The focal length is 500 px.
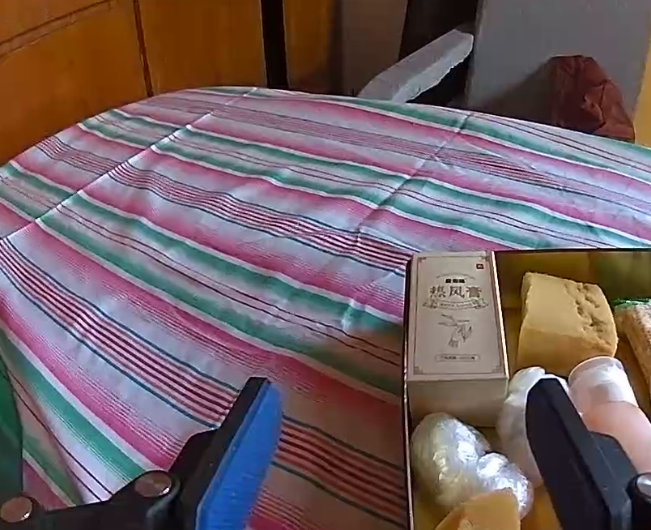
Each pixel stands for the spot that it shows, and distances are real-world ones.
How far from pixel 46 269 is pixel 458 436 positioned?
39.2 cm

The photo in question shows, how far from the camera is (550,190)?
0.45m

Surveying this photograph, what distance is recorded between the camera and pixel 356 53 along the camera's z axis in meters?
1.44

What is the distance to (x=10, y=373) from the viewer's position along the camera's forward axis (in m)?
0.33

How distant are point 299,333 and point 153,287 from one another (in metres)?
0.14

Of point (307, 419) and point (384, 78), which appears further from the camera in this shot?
point (384, 78)

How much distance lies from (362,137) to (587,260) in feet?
1.07

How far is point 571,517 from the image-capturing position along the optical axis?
0.08 metres

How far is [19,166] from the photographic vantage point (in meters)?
0.60

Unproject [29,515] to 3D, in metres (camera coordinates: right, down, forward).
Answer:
(-0.057, 0.046, 0.073)

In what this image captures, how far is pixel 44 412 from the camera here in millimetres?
285

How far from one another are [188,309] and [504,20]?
36.11 inches

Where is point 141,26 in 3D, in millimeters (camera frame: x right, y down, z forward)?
(-362, -439, 817)

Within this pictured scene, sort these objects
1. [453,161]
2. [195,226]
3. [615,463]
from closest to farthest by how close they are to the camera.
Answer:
[615,463]
[195,226]
[453,161]

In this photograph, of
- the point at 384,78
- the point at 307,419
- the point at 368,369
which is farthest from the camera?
the point at 384,78

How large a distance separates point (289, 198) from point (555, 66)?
0.73 metres

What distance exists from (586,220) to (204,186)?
1.253 ft

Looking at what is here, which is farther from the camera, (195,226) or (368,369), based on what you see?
(195,226)

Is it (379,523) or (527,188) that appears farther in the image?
(527,188)

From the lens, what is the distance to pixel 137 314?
367mm

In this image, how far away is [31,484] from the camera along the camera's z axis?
10.34 inches

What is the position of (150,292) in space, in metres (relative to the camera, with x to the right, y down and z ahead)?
(-0.143, 0.022, 0.387)

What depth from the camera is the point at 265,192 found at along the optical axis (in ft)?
1.60
